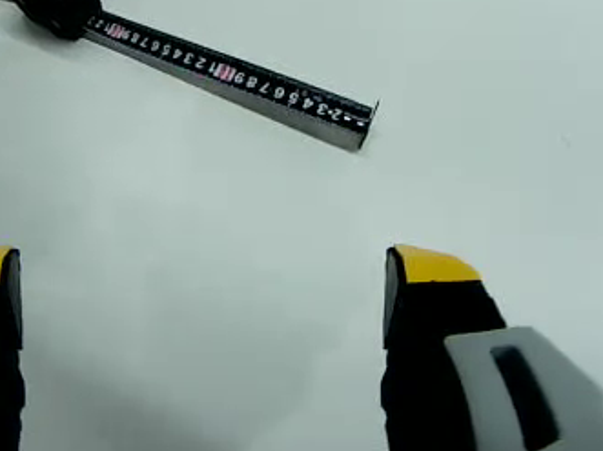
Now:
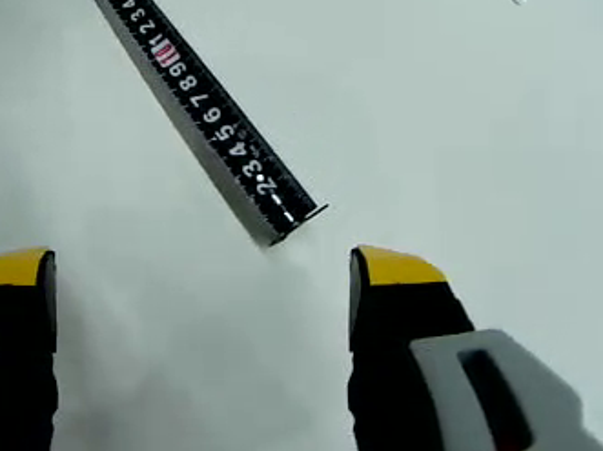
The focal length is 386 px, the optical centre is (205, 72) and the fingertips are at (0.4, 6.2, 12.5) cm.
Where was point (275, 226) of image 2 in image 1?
[358, 131]
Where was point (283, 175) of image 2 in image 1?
[341, 102]
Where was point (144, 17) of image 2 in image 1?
[195, 57]
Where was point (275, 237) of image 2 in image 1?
[359, 139]
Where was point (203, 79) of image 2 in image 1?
[259, 74]
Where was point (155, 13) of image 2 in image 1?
[201, 50]
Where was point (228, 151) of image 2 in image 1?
[304, 107]
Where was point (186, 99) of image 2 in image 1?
[258, 91]
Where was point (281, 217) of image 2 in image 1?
[357, 125]
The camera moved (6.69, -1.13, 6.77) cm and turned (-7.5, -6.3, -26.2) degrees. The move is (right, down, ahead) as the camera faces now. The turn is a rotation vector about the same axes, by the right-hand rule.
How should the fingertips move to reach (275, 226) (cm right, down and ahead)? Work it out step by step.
In image 1: (358, 131)
Lens distortion: small
Without the rotation = (358, 131) rotated by (7.5, 6.3, 26.2) degrees = (372, 156)
Shift in x = 372 − 275 = 97 px
Pixels from centre = 372 − 205 = 167 px
Depth = (focal length × move right − pixels from centre × move ahead) / shift = (386 × 6.69 − 167 × 6.77) / 97 = (2582.34 − 1130.59) / 97 = 1451.75 / 97 = 15.0 cm
Right of the camera ≈ 2.9 cm
Down from the camera ≈ 6.4 cm
Offset = (right, down, depth) − fingertips = (2.9, 6.4, 15.0) − (0.4, 6.2, 12.5) = (2.5, 0.2, 2.5) cm
Would closing now pinch that exact spot? no
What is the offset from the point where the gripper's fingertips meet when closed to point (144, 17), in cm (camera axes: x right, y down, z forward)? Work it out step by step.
In image 1: (195, 57)
Lens distortion: small
Without the rotation = (195, 57) rotated by (7.5, 6.3, 26.2) degrees = (256, 14)
Shift in x = 256 − 144 = 112 px
Pixels from centre = 256 − 205 = 51 px
Depth = (focal length × move right − pixels from centre × move ahead) / shift = (386 × 6.69 − 51 × 6.77) / 112 = (2582.34 − 345.27) / 112 = 2237.07 / 112 = 20.0 cm
Right of the camera = (x − centre x) × depth / focal length = (144 − 205) × 20.0 / 386 = -3.2 cm
Down from the camera = (y − centre y) × depth / focal length = (17 − 72) × 20.0 / 386 = -2.8 cm
Offset = (right, down, depth) − fingertips = (-3.2, -2.8, 20.0) − (0.4, 6.2, 12.5) = (-3.6, -9.0, 7.5) cm
Would closing now pinch that exact spot? no
